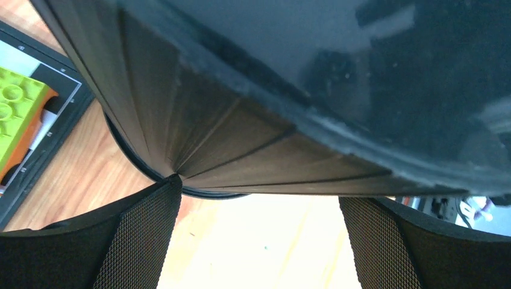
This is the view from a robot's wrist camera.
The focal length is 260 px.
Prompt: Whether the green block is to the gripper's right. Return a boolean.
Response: False

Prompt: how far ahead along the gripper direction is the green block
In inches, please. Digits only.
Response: 3.0

